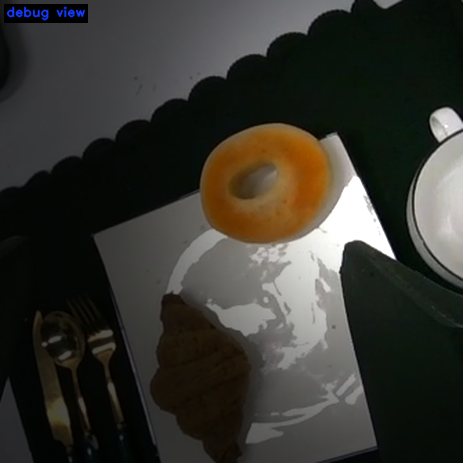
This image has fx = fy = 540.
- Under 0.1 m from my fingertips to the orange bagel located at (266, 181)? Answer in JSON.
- {"value": false}
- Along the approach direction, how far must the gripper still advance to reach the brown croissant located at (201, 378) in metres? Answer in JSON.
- {"value_m": 0.055}
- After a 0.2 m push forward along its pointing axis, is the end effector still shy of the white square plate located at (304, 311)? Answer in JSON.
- {"value": false}
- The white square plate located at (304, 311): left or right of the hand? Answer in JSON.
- {"value": "right"}
